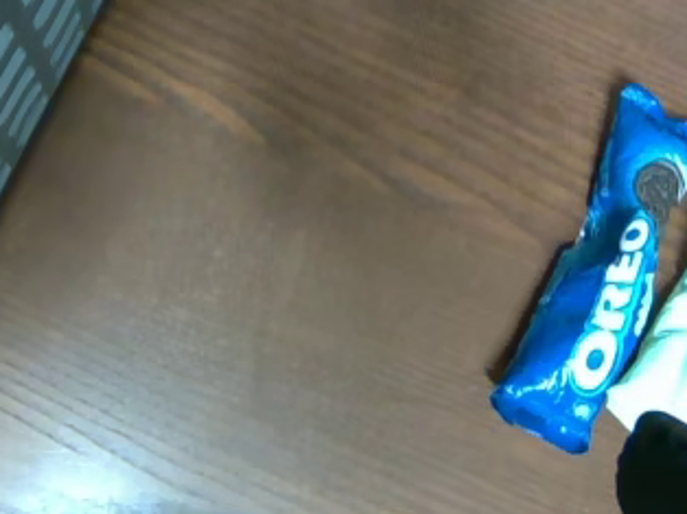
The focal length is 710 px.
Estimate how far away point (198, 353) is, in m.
0.36
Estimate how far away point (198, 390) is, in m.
0.36
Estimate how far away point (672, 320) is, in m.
0.36
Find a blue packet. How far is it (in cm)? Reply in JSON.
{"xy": [587, 326], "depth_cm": 34.2}
